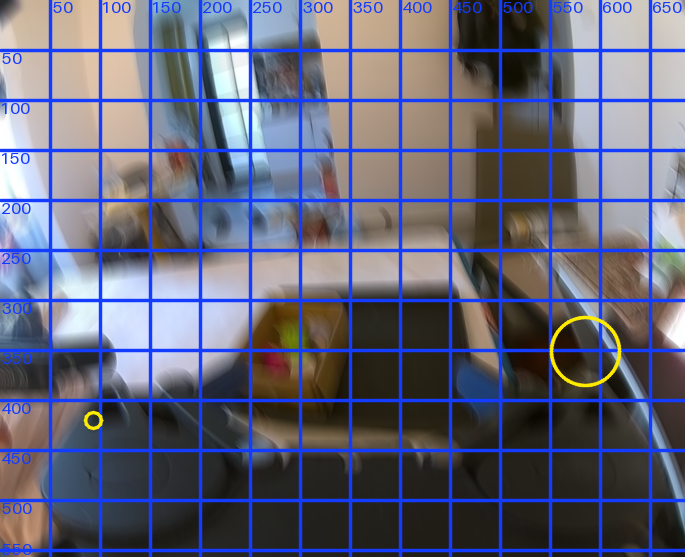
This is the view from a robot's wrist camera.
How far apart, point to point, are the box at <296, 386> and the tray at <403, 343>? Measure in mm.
234
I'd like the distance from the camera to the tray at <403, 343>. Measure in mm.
574
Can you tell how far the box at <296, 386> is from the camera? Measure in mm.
416
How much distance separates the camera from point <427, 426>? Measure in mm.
401
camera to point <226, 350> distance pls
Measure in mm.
607
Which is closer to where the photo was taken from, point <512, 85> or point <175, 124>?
point <512, 85>
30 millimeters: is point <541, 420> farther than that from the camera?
Yes
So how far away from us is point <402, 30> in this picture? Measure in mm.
1162
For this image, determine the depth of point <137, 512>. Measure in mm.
33
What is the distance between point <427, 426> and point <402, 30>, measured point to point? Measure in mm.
1604
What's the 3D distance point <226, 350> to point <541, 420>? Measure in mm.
625
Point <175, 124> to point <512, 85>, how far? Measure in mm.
3009
